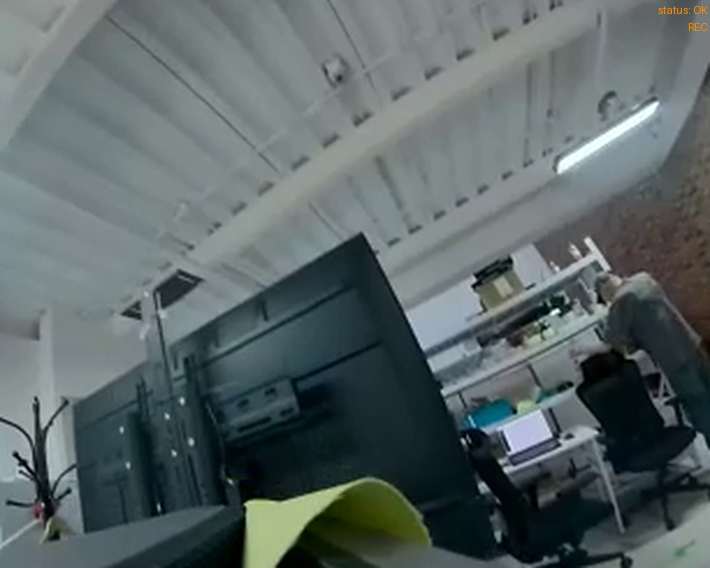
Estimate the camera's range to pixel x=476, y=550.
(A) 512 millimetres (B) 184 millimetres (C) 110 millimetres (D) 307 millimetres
A

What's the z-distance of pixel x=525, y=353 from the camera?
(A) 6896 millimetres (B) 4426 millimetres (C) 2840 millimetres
C

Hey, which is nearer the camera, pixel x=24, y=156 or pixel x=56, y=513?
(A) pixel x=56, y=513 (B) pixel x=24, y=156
A

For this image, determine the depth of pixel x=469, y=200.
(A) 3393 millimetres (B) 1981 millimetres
A

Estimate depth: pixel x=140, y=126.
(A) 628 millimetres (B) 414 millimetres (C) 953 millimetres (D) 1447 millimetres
D

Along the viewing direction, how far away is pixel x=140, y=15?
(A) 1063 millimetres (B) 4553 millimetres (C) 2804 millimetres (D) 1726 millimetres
A

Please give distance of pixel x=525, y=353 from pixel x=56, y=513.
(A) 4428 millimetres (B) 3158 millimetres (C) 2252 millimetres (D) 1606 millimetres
B

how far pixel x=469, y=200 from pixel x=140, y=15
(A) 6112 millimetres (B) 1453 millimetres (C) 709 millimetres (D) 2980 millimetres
D

